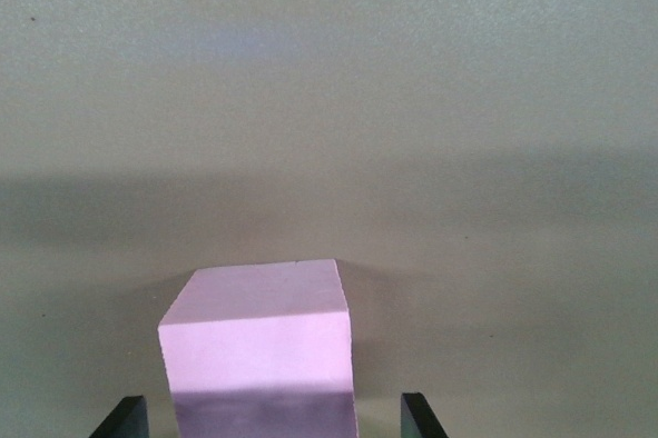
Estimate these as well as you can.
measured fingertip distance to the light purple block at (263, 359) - 0.041 m
